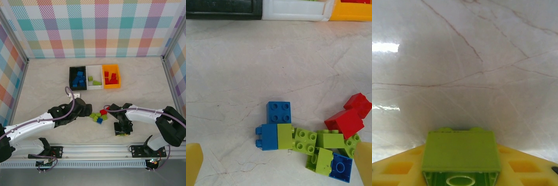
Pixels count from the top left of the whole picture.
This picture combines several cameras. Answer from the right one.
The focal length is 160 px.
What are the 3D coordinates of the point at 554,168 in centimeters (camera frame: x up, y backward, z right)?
(-3.0, -6.3, 3.6)

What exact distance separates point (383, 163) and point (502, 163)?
51 mm

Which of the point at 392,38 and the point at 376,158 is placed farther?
the point at 376,158

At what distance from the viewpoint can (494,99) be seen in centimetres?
6.9

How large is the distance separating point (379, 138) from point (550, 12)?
0.097 meters

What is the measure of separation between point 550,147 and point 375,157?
0.111 metres

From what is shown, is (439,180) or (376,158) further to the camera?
(376,158)

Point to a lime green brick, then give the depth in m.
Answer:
(460,151), 0.067 m

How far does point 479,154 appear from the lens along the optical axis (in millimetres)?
67

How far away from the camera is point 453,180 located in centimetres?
7.9

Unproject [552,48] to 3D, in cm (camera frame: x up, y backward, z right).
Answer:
(1.5, -5.4, 3.0)

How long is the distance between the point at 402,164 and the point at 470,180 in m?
0.035

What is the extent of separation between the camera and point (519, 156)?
7.3 cm

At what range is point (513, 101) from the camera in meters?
0.069

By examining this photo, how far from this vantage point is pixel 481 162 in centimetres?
6.4

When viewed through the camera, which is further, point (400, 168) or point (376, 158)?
point (376, 158)

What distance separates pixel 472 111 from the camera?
0.074 meters

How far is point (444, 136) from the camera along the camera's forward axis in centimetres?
7.2
